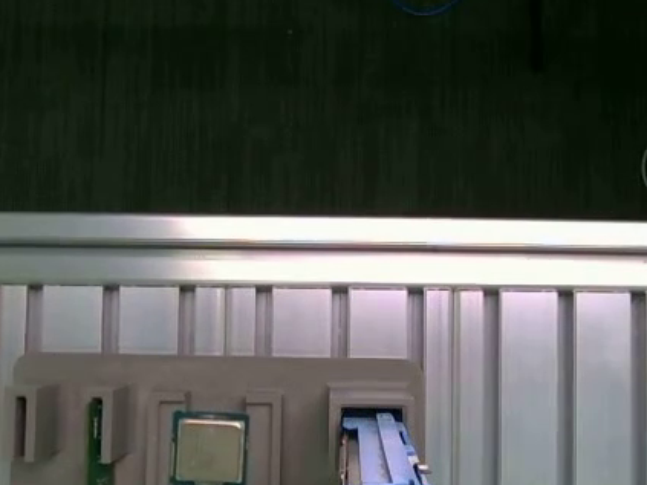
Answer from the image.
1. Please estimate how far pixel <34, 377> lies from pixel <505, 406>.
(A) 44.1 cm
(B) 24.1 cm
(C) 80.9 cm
B
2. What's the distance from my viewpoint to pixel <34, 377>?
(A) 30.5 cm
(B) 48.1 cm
A
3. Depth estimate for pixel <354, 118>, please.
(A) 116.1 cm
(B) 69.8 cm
A
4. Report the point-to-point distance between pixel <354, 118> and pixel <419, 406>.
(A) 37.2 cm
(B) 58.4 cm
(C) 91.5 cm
C
